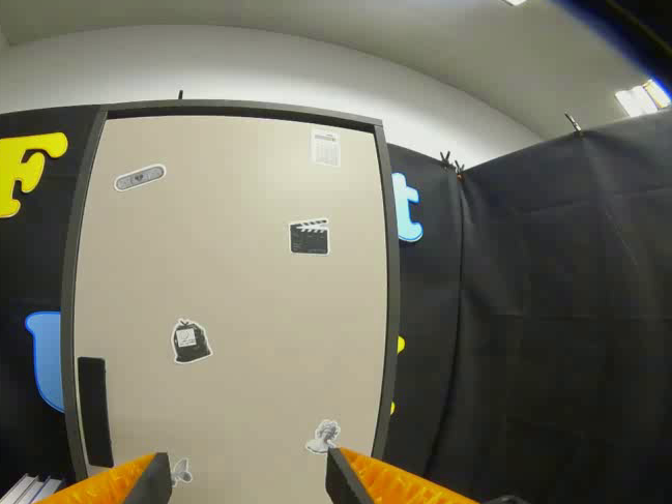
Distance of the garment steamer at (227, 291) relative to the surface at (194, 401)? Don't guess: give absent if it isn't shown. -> absent
At which pixel can you see the tall beige shoe cabinet, and how far away, in cm? Don't guess: give absent if it isn't shown. -> (242, 288), 33.8 cm
Is there a dark vertical handle in this image? -> Yep
